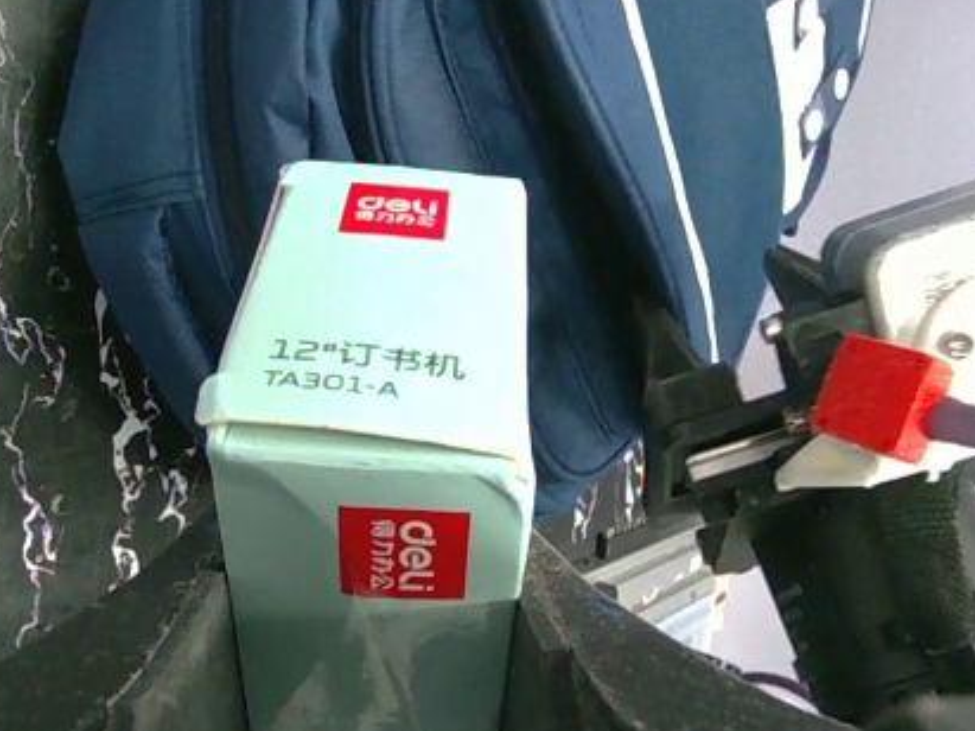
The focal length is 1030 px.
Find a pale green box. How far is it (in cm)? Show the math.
Location: (361, 404)
Edge pixels: (226, 560), (525, 560)
Apparent span = 525 - 226 = 299 px
Real span: about 3.1 cm
Distance from the camera = focal length * real span / apparent span = 1030 * 3.1 / 299 = 10.7 cm
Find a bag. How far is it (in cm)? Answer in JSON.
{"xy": [544, 1], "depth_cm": 28.3}
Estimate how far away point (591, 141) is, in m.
0.31
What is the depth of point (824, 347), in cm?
20.5
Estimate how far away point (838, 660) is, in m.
0.26
